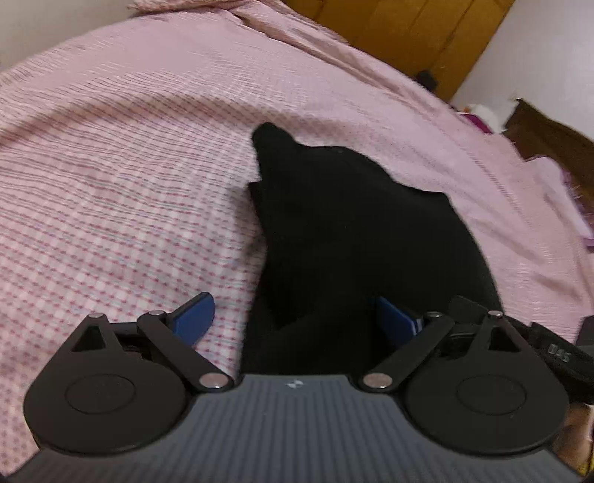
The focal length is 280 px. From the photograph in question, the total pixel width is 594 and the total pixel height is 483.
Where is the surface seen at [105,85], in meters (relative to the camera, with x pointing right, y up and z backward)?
(-0.201, 0.162, -0.215)

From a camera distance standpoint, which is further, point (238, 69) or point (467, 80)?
point (467, 80)

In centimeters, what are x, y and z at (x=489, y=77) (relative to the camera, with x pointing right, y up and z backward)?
(193.3, 158.1, -190.7)

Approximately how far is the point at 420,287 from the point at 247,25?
898mm

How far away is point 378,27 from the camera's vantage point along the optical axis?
6.690 ft

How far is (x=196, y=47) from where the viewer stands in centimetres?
40.5

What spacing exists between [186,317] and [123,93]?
0.235 meters

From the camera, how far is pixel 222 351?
132mm

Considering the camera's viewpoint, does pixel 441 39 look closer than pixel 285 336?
No

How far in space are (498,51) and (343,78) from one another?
268.5cm

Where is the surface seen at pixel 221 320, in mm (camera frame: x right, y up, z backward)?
(-40, -45, -144)

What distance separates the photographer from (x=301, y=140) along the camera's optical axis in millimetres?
304

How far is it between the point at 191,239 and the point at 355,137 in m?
0.283

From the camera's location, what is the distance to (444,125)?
2.664 feet

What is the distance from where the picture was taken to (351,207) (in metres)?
0.181

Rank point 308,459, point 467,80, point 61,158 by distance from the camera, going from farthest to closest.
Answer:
point 467,80, point 61,158, point 308,459

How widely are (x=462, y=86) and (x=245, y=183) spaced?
322.7 centimetres

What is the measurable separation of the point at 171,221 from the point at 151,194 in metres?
0.030

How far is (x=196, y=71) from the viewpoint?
0.328 m

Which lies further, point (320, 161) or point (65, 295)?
point (320, 161)

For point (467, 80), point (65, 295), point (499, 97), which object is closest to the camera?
point (65, 295)

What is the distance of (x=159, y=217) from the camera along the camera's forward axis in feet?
0.550

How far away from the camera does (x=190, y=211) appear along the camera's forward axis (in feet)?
0.592
